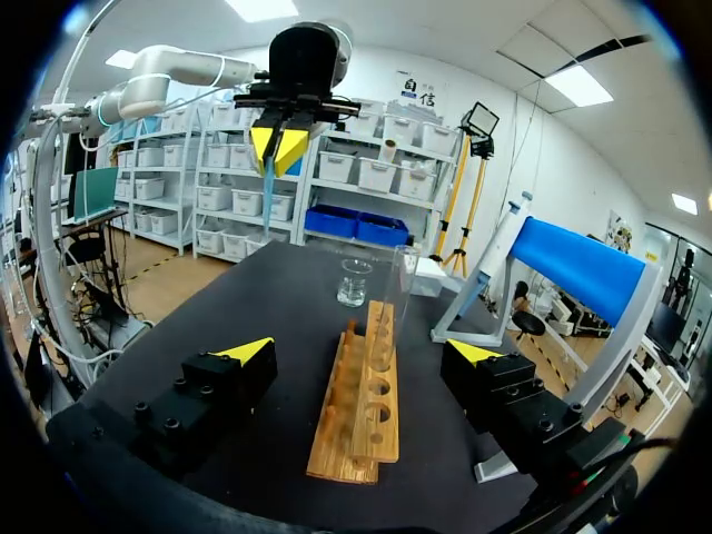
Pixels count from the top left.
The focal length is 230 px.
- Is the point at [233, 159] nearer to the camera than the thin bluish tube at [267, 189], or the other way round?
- the thin bluish tube at [267, 189]
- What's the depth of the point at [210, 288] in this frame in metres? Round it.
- approximately 0.4 m
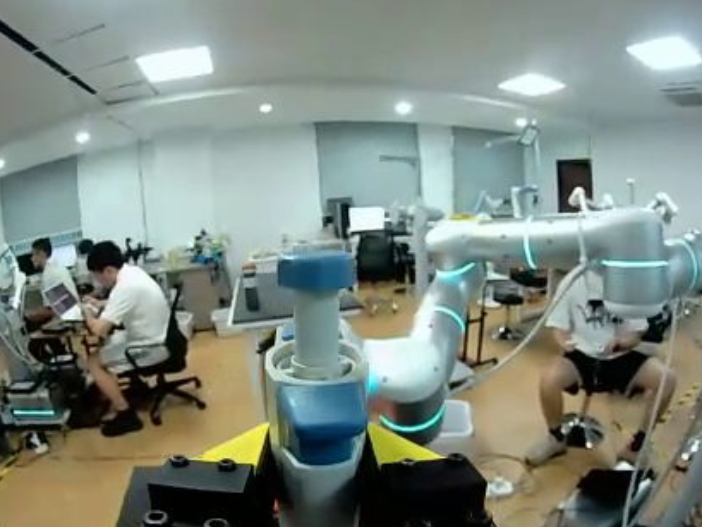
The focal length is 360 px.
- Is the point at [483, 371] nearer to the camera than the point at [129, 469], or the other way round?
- the point at [129, 469]
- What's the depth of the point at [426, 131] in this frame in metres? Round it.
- approximately 5.6 m
